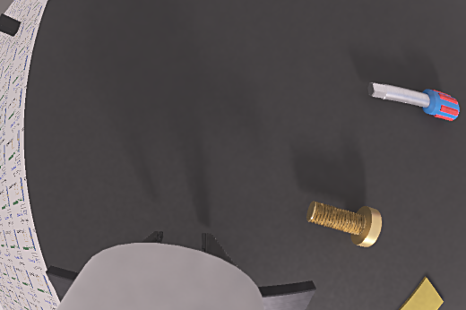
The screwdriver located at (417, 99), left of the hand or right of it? That's right.
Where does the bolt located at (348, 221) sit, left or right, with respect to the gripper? Easy: right.
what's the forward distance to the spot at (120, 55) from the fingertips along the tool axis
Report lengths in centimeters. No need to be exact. The spot at (120, 55): 6 cm.
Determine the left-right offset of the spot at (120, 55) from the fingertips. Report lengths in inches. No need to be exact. That's 2 in to the left.
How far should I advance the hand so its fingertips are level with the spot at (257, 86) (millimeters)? Around 21 mm to go.
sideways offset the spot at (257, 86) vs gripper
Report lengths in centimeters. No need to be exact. Best guess: 5 cm to the right.
